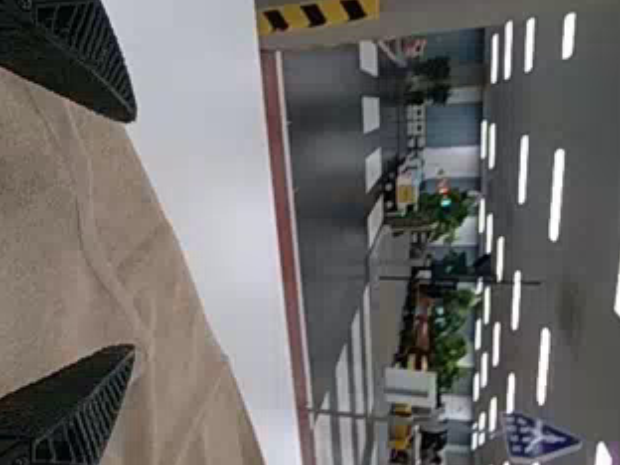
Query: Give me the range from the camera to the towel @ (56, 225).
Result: 10.4 in.
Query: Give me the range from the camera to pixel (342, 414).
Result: 142.9 in.
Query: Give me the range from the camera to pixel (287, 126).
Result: 125.8 in.
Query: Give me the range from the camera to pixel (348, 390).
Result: 214.7 in.
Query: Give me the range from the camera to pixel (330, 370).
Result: 173.7 in.
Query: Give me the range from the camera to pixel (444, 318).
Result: 500.4 in.
